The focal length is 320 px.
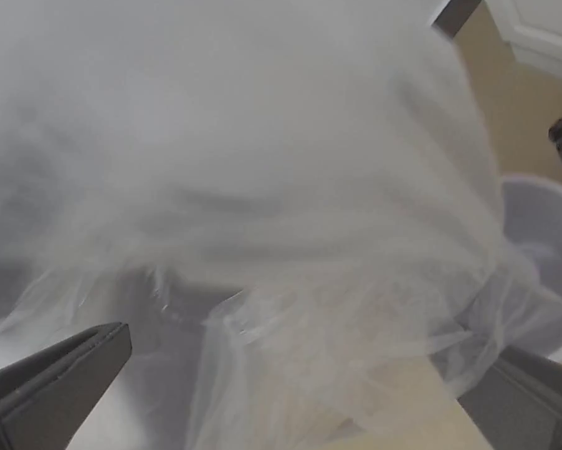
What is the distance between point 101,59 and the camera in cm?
46.6

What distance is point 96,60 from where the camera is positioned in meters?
0.47

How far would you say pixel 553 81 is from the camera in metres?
0.49

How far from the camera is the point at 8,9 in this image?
353 millimetres

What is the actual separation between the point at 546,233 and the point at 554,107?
28.2cm

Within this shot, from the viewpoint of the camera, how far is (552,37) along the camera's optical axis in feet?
1.27

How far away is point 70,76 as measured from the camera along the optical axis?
470 mm

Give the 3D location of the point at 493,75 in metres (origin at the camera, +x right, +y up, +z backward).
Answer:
(0.491, 0.321, -0.599)

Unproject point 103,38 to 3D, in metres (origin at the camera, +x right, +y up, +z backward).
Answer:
(-0.313, 0.312, -0.451)

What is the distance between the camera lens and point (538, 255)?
0.46 metres

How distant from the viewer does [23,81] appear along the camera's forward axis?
0.44 m

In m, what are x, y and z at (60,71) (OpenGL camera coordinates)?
(-0.398, 0.260, -0.459)

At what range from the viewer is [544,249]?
0.45 meters
